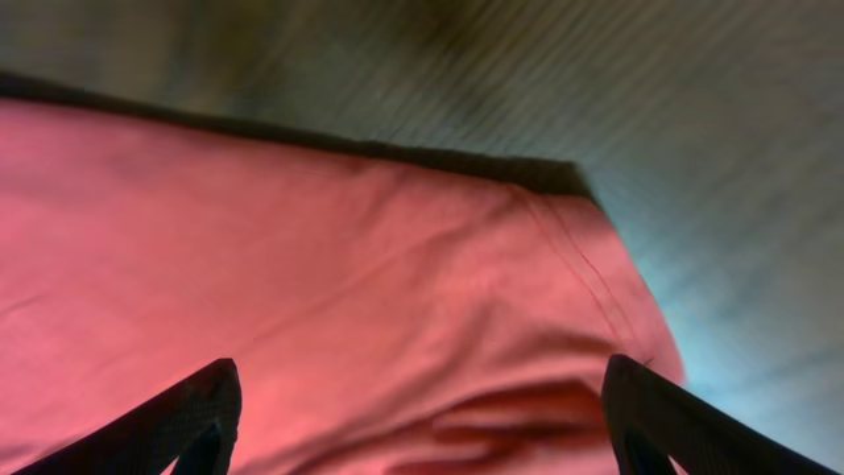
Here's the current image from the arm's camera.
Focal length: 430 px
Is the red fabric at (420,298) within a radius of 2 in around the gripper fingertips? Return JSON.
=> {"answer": false}
